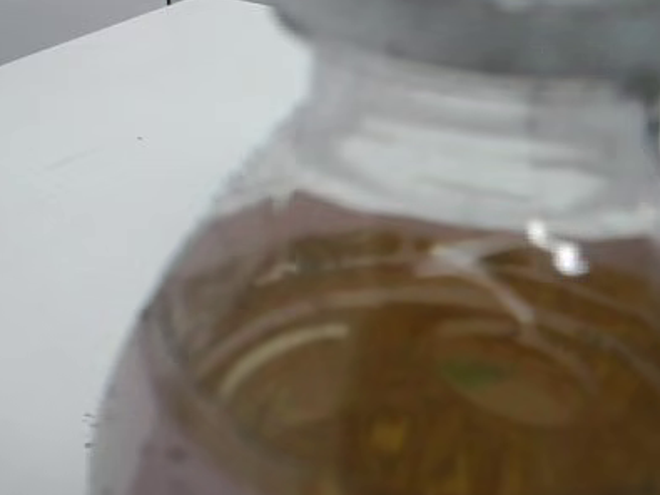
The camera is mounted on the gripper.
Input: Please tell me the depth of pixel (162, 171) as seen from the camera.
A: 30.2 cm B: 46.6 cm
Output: B: 46.6 cm
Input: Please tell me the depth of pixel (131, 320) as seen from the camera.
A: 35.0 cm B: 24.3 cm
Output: A: 35.0 cm
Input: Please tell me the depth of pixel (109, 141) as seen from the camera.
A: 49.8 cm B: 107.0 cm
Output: A: 49.8 cm
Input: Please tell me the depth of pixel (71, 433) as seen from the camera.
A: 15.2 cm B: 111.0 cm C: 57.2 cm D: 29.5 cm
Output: D: 29.5 cm
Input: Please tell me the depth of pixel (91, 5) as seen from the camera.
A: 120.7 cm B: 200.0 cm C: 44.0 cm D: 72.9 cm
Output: D: 72.9 cm
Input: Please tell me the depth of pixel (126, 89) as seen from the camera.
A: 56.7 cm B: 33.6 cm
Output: A: 56.7 cm
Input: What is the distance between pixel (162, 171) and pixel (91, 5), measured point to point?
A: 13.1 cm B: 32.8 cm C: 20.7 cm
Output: B: 32.8 cm
